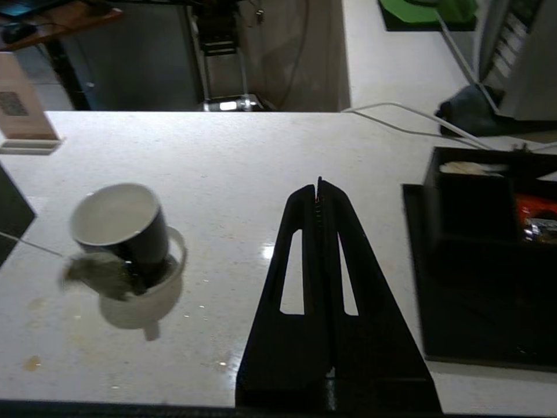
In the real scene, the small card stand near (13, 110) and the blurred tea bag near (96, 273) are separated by 410 mm, point to point.
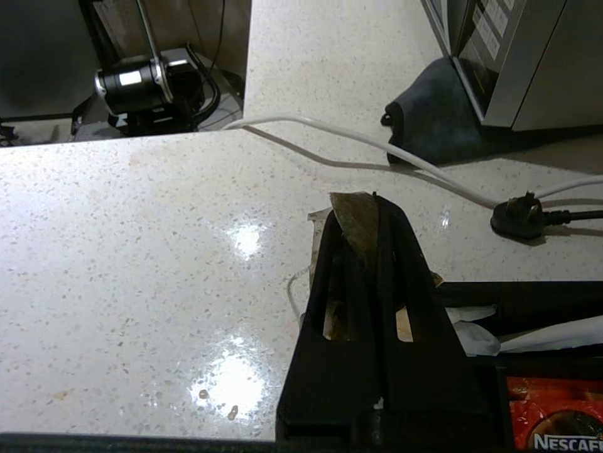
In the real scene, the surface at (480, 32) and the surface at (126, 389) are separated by 388 mm, point to point.
